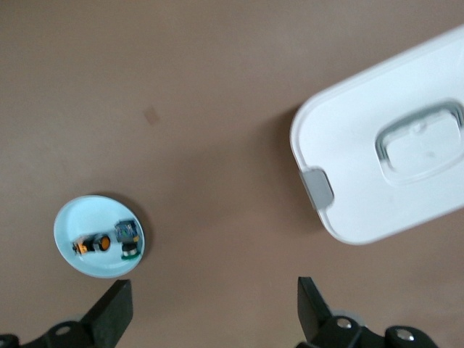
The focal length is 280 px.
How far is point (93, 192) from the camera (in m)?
0.57
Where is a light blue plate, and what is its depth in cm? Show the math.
Position in the image: (89, 214)
Endpoints: (54, 237), (143, 237)
Span in pixels = 143 − 54 = 89 px
Actual span ≈ 18.3 cm
Depth = focal length × actual span ÷ span in pixels = 280 × 18.3 ÷ 89 = 57.6 cm
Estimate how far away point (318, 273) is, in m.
0.62
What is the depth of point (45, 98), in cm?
51.9
